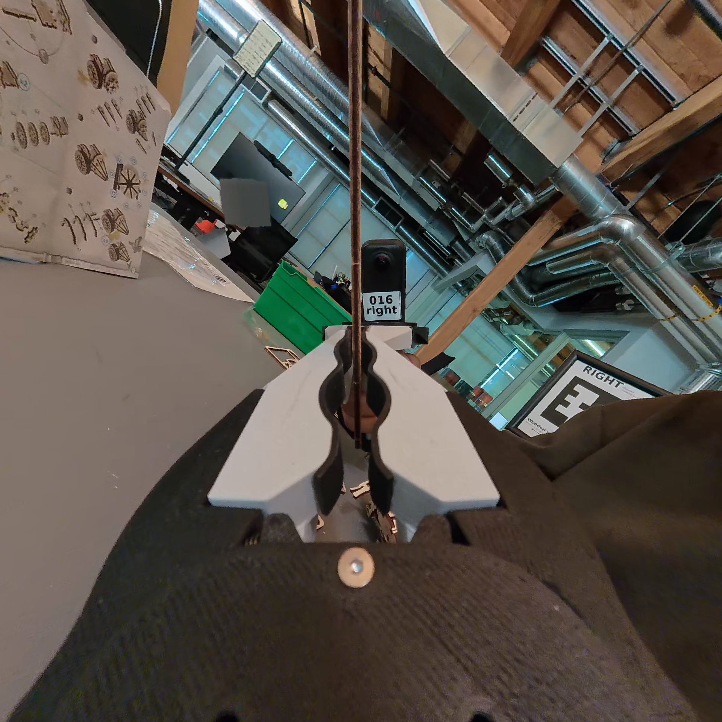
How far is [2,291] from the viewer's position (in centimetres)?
16.9

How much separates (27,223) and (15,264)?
27 millimetres

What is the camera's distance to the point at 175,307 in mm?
317

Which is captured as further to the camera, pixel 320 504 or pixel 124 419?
pixel 124 419

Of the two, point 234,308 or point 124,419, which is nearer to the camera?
point 124,419

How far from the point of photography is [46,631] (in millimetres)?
84

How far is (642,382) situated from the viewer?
0.774 meters

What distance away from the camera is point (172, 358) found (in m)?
0.238

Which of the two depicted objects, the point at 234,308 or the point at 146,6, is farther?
the point at 234,308

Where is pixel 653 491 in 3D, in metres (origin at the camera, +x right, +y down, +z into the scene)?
(0.262, 0.117, 0.271)

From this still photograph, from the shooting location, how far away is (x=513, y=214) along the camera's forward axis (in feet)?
9.970

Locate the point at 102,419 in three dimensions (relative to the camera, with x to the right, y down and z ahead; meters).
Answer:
(-0.128, 0.029, 0.150)

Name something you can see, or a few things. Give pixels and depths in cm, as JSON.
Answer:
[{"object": "brown sleeve", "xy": [625, 488], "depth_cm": 28.9}, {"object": "green bin", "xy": [297, 308], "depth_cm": 54.0}]

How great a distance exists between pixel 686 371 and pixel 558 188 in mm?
1962

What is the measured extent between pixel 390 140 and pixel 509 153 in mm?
2586

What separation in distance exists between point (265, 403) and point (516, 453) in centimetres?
6.9

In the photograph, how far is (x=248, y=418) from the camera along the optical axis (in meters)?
0.084

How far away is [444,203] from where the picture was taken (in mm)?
4329
